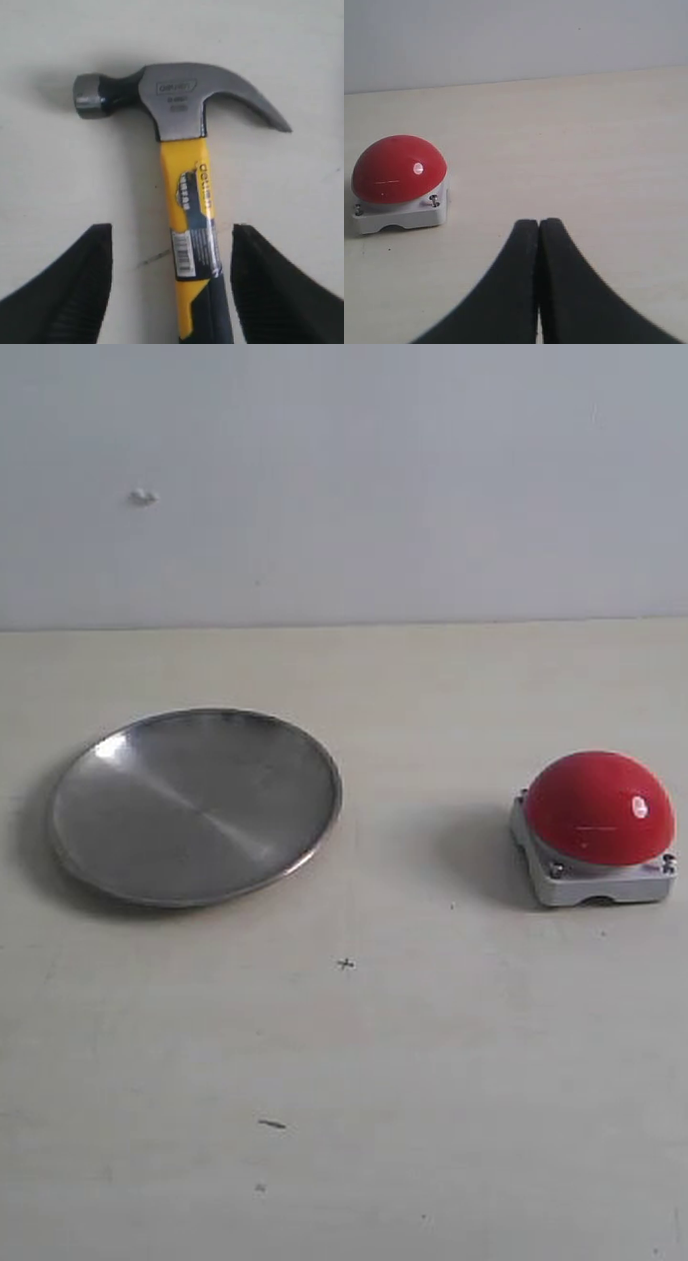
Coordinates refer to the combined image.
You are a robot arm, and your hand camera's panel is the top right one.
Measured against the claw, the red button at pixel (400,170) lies left.
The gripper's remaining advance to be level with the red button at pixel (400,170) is 23 centimeters.
